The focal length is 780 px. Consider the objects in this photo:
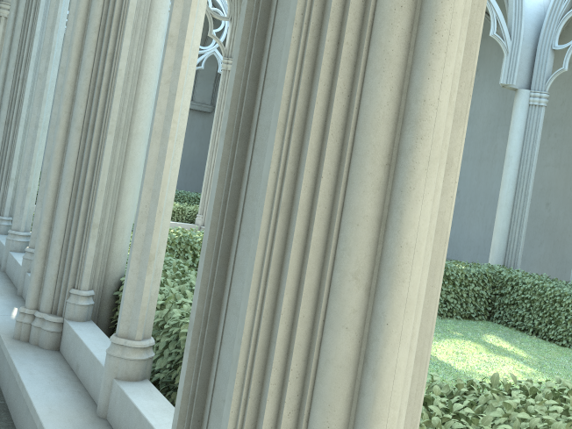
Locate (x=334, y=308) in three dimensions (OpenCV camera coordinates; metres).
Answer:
(0.14, 0.27, 2.27)

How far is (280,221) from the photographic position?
2.31m

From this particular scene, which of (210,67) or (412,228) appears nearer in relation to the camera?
(412,228)

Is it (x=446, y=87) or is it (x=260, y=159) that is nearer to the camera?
(x=446, y=87)

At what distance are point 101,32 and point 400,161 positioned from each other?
401 cm

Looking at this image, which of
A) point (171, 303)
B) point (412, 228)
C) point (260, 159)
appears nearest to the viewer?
point (412, 228)

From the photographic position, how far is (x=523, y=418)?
3714 mm

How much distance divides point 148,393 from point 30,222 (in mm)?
4936

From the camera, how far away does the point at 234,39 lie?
52.3 ft

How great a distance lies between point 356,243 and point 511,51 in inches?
472

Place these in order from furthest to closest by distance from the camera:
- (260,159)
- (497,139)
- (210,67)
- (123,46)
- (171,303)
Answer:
1. (210,67)
2. (497,139)
3. (123,46)
4. (171,303)
5. (260,159)

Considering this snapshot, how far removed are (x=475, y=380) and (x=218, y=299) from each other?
1960 mm

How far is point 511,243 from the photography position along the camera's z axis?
13.6 m

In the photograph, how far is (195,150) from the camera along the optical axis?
2916 centimetres

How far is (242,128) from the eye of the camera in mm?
2669

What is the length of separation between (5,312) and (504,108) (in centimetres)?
1642

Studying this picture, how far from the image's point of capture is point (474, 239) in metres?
20.9

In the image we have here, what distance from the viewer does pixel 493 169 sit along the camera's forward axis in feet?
67.4

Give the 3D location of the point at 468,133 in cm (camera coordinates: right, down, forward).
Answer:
(517, -228, 2163)

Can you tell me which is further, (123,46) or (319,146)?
(123,46)

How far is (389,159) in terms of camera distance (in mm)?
2245

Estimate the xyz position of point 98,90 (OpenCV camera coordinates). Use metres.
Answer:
(-1.35, -0.89, 5.67)

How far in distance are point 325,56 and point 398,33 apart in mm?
225
